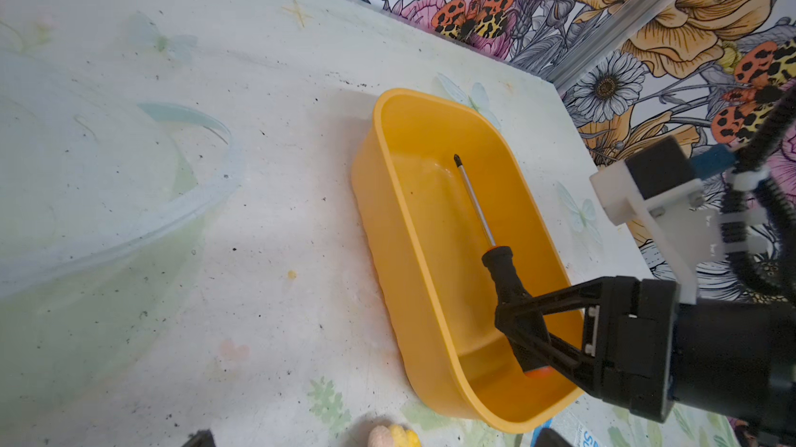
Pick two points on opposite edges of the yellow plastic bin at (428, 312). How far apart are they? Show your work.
Physical size ~ 24.8 cm
Opposite edges: (418, 92), (519, 432)
Size in the image = sqrt((519 - 418)**2 + (432 - 92)**2) = 355 px
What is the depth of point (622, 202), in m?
0.207
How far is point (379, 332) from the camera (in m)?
0.244
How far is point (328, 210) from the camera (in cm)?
26.0
